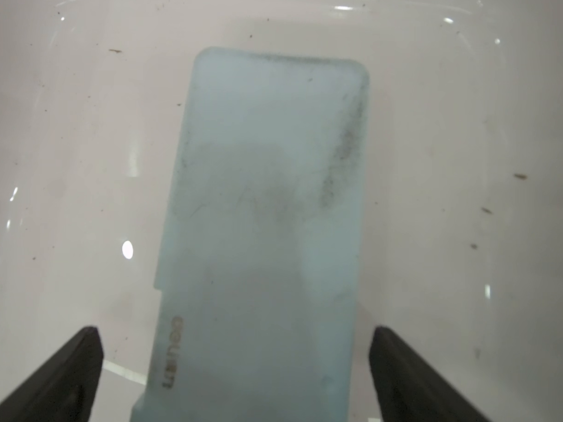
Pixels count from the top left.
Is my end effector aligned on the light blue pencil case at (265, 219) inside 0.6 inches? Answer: no
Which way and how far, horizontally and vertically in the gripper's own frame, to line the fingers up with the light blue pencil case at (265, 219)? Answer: 0.3 inches right and 1.4 inches up
